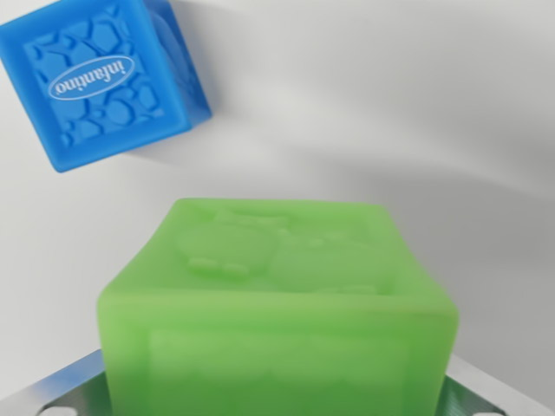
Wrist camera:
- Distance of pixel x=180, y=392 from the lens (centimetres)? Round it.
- 8 cm
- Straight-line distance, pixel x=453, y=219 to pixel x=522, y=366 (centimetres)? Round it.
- 10 cm
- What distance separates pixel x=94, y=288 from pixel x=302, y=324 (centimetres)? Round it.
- 19 cm
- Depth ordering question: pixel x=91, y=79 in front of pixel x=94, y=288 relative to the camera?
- yes
